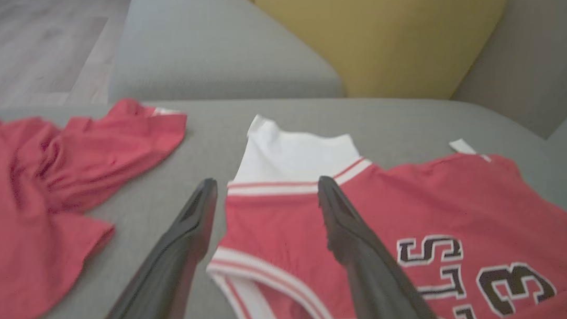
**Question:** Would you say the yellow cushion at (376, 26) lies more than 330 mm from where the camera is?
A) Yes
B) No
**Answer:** A)

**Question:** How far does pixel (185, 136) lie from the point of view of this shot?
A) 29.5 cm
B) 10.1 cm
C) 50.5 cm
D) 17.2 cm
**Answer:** A)

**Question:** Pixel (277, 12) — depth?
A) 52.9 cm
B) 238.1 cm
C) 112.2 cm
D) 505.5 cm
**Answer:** C)

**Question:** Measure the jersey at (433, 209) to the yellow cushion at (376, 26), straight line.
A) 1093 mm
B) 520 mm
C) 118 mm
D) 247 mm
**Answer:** B)

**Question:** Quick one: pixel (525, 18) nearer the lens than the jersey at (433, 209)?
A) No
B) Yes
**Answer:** A)

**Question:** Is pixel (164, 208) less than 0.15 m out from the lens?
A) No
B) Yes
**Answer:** A)

